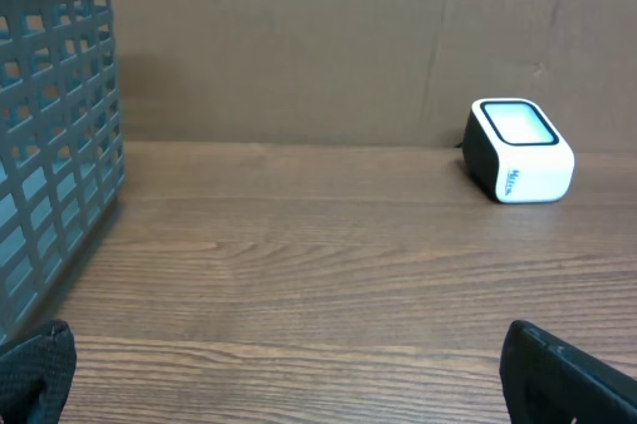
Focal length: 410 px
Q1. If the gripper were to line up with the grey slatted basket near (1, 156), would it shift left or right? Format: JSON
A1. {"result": "left"}

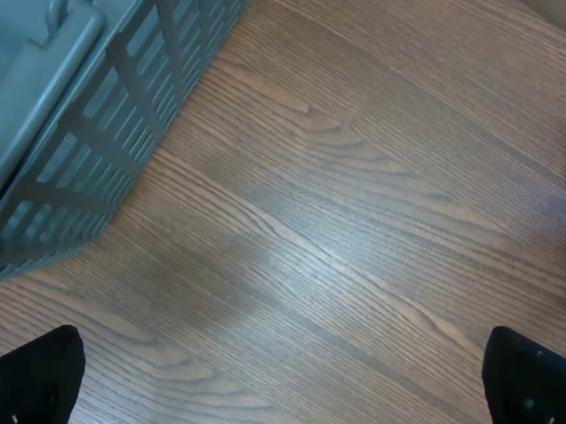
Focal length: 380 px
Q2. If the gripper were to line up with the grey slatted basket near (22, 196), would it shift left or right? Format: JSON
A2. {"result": "left"}

